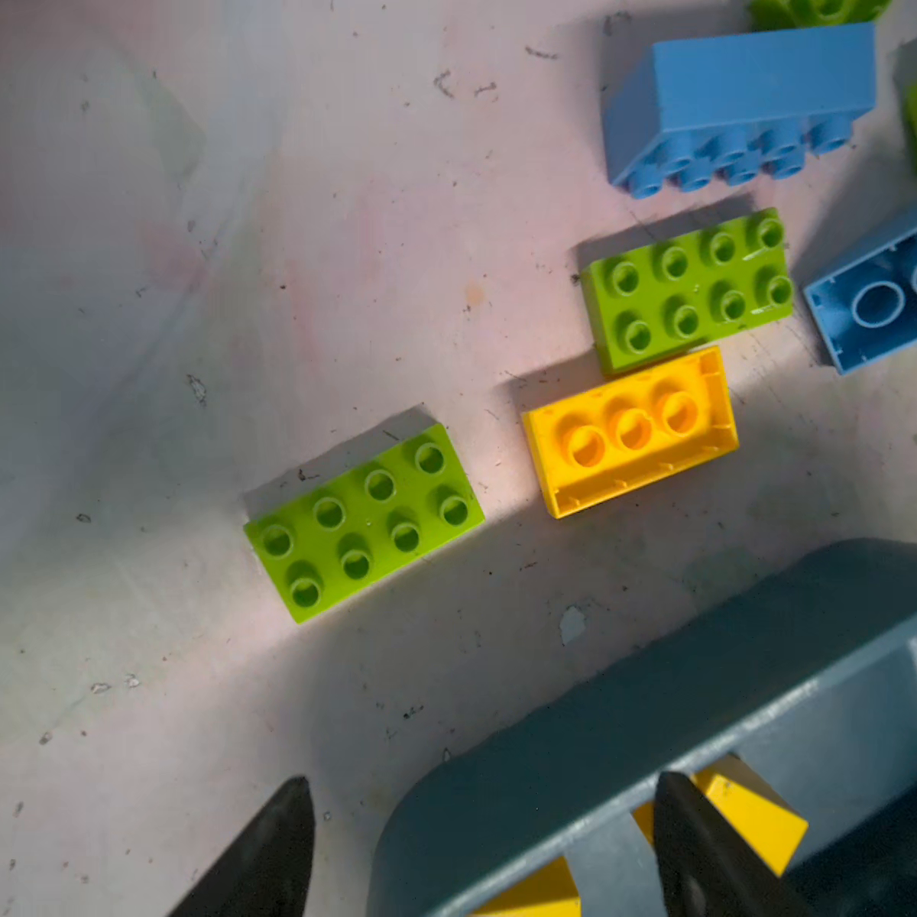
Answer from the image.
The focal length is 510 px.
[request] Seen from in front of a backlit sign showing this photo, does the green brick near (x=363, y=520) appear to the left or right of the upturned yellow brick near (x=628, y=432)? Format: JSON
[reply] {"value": "left"}
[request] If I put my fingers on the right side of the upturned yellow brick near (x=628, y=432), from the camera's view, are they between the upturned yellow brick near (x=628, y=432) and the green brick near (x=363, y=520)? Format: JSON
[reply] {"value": "no"}
